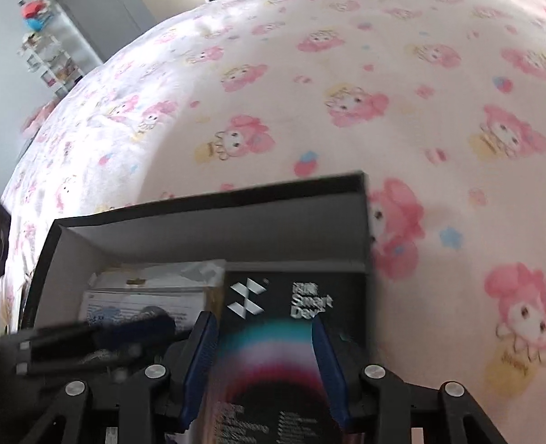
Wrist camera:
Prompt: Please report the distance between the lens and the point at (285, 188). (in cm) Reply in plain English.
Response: Relative to the camera, the point at (285, 188) sits at a depth of 15.1 centimeters.

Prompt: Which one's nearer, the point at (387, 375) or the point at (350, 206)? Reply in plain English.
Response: Comparing the point at (387, 375) and the point at (350, 206), the smaller distance from the camera belongs to the point at (387, 375).

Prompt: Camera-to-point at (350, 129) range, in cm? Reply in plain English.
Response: From the viewpoint of this photo, the point at (350, 129) is 28.6 centimeters away.

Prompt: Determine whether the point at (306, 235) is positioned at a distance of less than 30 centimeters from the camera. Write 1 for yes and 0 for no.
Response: 1

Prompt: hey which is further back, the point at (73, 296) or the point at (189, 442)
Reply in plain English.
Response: As for the point at (73, 296) and the point at (189, 442), the farther away is the point at (73, 296).

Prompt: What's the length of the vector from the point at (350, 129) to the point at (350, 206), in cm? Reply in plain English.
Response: As the crow flies, the point at (350, 129) to the point at (350, 206) is 16.7 centimeters.

